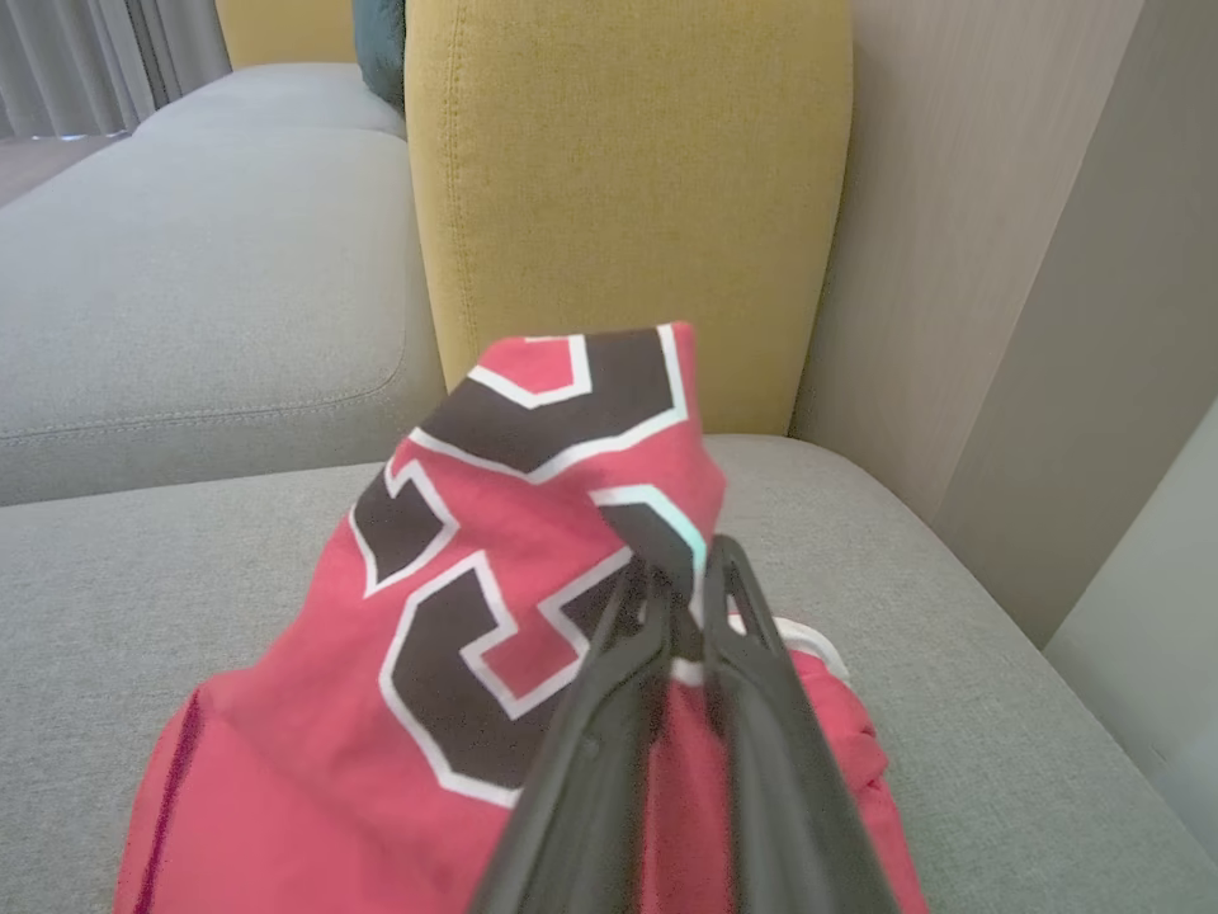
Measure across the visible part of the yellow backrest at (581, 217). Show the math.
Actual size ≈ 29.1 cm
Endpoints: (418, 217), (834, 217)
Size in pixels = 834 - 418 = 416 px
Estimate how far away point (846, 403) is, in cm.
52.0
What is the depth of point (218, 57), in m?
2.626
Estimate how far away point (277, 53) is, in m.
2.025
